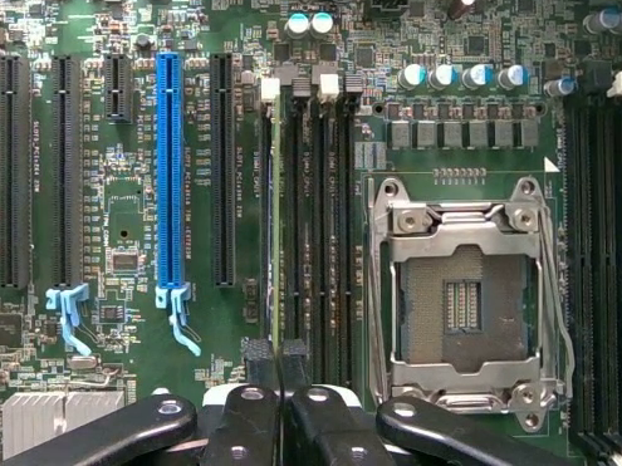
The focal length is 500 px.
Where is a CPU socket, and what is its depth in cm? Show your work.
Position in the image: (465, 295)
Edge pixels: (367, 304), (559, 304)
Size in pixels = 559 - 367 = 192 px
Physical size: about 7.9 cm
Depth = focal length * physical size / size in pixels = 500 * 7.9 / 192 = 20.6 cm
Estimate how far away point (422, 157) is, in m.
0.202
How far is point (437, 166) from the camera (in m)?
0.202
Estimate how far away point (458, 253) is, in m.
0.198
